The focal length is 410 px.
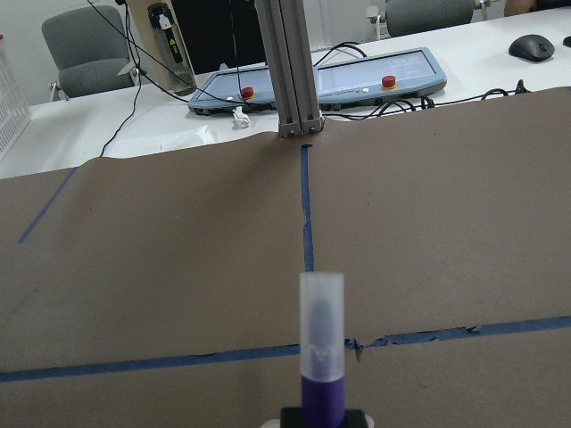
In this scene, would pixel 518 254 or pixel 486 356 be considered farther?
pixel 518 254

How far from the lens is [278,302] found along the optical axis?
1.316 ft

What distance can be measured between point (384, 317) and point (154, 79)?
113.7 centimetres

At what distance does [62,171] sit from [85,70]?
1658mm

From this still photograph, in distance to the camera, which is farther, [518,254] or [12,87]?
[12,87]

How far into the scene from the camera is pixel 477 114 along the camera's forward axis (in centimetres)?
60.2

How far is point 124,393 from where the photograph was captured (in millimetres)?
355

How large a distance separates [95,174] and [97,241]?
0.628 ft

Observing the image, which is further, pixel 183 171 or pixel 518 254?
pixel 183 171

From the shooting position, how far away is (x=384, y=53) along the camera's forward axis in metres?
1.057

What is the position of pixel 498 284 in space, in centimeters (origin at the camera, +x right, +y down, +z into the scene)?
(19.0, 6.5, 37.0)

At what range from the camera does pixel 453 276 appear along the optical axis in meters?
0.386

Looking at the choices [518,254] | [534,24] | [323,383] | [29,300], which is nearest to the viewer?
[323,383]

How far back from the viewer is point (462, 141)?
55.7cm

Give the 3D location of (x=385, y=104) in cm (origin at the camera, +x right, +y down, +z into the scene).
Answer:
(21.4, -23.3, 88.9)

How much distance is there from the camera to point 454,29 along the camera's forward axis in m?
1.183

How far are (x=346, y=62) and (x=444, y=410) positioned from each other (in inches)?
36.48

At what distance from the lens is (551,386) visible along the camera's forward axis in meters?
0.294

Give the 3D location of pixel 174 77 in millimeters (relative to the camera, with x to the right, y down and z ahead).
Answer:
(-315, -381, 1159)

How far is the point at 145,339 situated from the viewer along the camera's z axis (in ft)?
1.302

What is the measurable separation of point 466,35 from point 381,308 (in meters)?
1.039

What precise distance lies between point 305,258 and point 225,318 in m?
0.105

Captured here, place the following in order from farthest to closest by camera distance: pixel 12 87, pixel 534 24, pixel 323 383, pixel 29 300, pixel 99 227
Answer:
pixel 12 87 > pixel 534 24 > pixel 99 227 > pixel 29 300 > pixel 323 383
